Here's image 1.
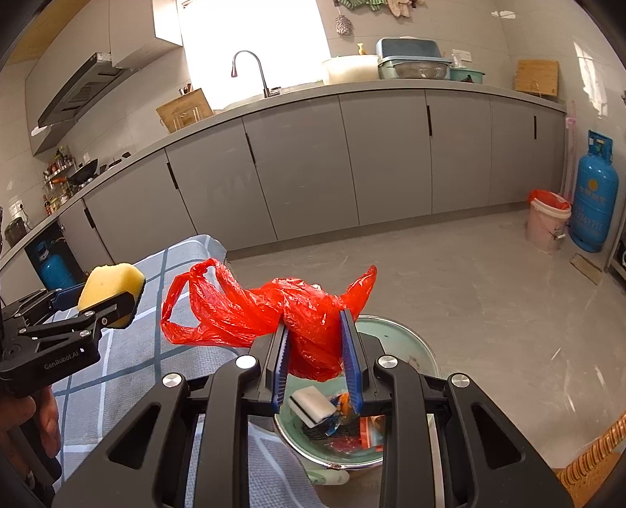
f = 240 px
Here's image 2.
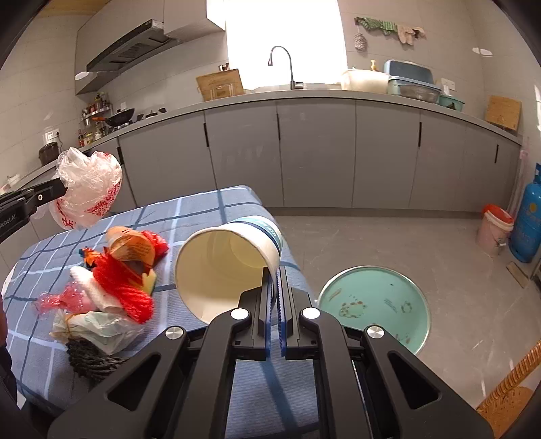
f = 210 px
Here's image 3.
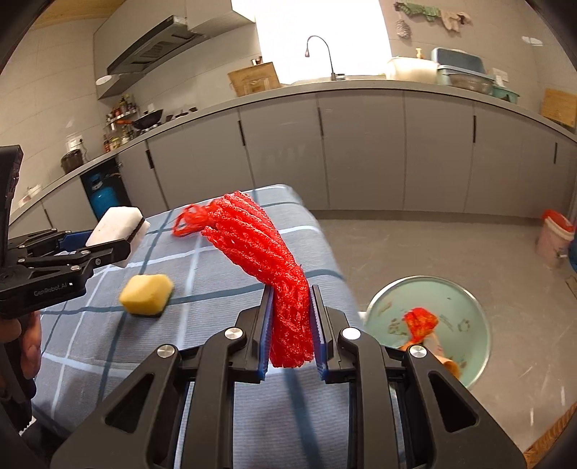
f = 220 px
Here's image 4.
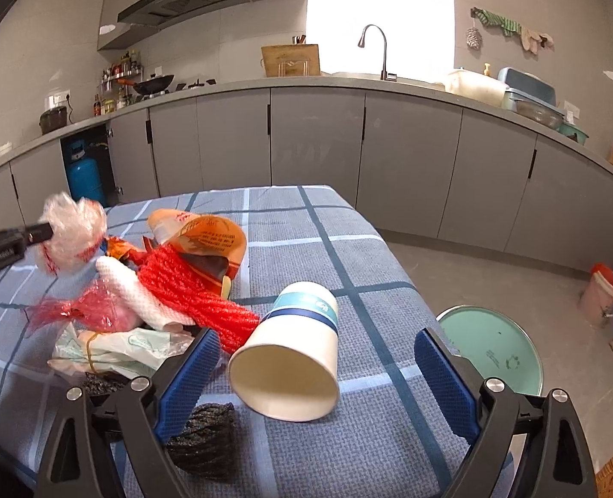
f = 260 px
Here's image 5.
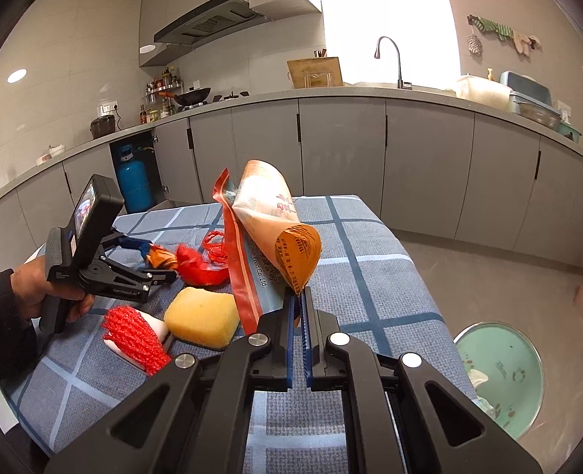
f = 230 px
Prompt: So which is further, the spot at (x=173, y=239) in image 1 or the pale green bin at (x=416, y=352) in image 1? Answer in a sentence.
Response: The spot at (x=173, y=239) in image 1, it's more distant.

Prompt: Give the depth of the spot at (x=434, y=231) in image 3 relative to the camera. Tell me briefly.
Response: Around 104.0 cm.

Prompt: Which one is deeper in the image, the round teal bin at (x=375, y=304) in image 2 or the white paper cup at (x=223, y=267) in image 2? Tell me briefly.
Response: Looks like the round teal bin.

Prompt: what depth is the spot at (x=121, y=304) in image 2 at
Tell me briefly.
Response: Somewhere near 17.7 cm.

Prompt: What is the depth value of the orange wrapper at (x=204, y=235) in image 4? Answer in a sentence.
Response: The camera is 19.9 cm from the orange wrapper at (x=204, y=235) in image 4.

